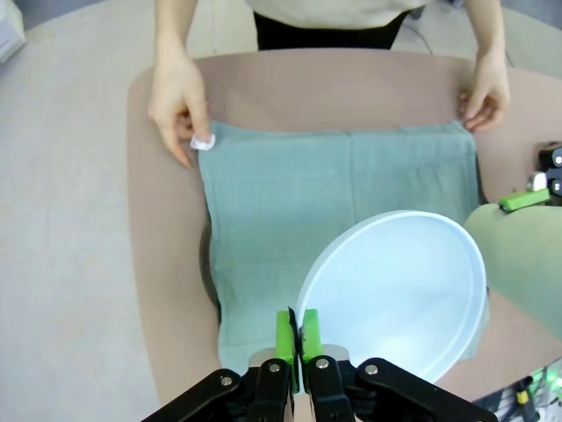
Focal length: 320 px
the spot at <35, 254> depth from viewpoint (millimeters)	1035
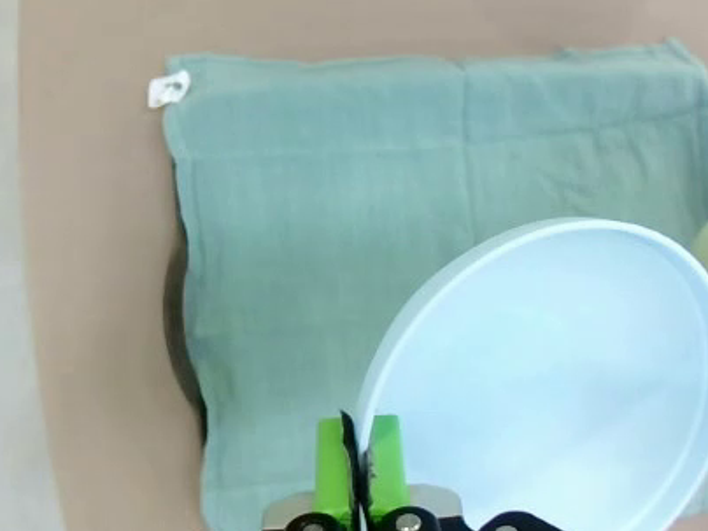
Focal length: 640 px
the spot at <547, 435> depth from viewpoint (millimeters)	172
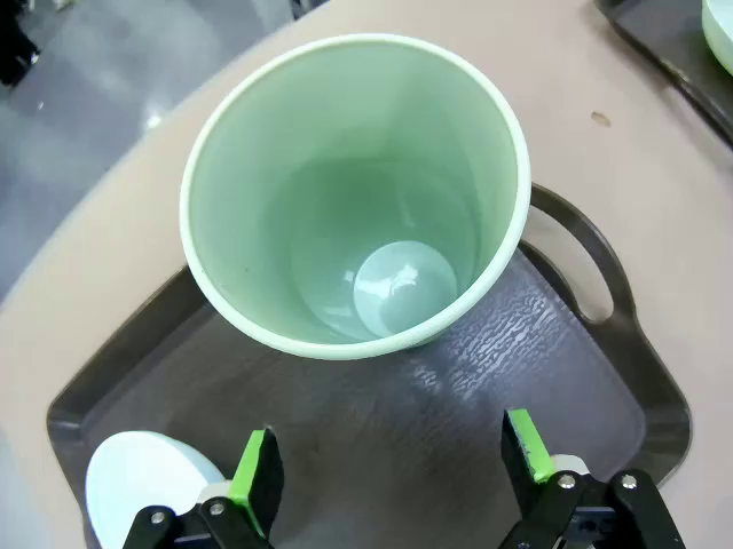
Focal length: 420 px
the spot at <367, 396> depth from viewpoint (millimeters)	230
